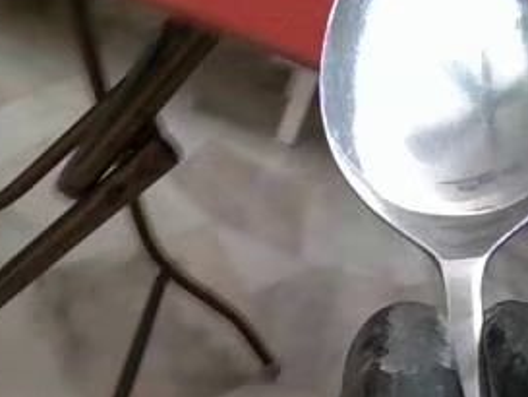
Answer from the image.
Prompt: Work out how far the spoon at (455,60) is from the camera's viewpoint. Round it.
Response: 0.12 meters

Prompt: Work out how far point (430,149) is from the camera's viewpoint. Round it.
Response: 0.12 meters

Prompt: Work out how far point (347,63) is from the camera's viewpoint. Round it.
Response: 0.12 meters

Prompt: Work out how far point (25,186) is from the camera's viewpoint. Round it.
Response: 0.99 meters

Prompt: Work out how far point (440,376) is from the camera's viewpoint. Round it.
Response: 0.07 meters

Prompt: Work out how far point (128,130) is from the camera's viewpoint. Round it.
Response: 0.61 meters

